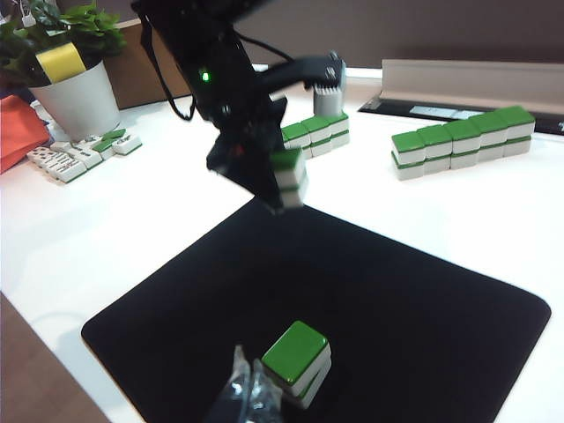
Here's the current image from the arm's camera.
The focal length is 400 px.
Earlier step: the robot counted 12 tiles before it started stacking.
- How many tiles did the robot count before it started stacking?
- The robot counted 12 tiles.
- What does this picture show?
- A black robotic gripper holds green and white tiles above a dark mat on a white table.
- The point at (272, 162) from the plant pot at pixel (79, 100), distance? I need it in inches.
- 24.7 inches
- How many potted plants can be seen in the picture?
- There is one potted plant.
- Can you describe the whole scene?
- A white table has a black mat with rounded corners, and a stack of green and white tiles sits on it near the camera. A dark robotic gripper holds more of these tiles above the mat, while rows of stacked tiles stand farther back. A leafy plant in a pale pot is at the upper left, near some white tiles with markings.
